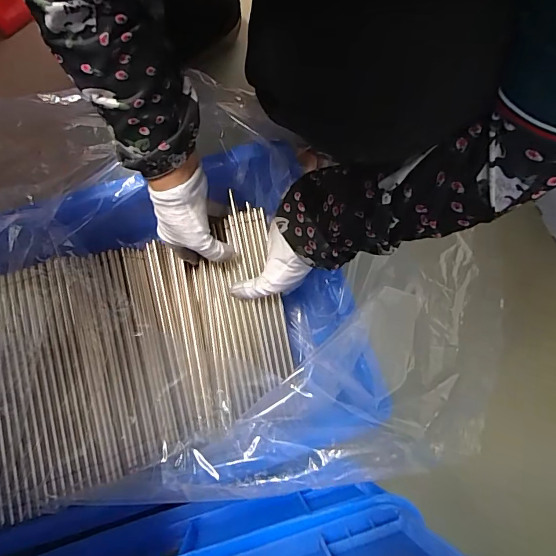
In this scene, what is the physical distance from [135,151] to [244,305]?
0.668 feet

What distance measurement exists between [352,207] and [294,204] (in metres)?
0.059

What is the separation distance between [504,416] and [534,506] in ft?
0.357

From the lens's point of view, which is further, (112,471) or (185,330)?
(185,330)

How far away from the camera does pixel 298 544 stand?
261mm

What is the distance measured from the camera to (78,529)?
343mm

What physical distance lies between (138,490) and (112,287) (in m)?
0.200

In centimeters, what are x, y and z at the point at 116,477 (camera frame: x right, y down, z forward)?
(-15.2, 18.3, 37.0)

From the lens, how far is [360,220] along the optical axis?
32.0 centimetres

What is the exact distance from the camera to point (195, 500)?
0.359m

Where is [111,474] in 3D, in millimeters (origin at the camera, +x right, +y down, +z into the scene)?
(-156, 180, 368)

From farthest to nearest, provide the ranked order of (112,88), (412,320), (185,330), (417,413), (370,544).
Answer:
(185,330)
(412,320)
(417,413)
(112,88)
(370,544)

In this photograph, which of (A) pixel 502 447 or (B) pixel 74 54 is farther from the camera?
(A) pixel 502 447

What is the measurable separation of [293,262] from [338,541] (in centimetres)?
21.6

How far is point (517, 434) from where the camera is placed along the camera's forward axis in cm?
61.6

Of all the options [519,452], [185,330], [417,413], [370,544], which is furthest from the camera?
[519,452]

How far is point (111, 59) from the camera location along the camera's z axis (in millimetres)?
267

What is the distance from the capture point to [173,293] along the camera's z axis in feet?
1.519

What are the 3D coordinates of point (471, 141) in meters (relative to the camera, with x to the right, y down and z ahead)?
(0.112, -0.082, 0.246)

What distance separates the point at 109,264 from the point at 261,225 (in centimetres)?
17.9

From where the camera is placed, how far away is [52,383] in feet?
1.233

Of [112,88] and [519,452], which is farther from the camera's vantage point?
[519,452]

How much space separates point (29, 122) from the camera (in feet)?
1.266
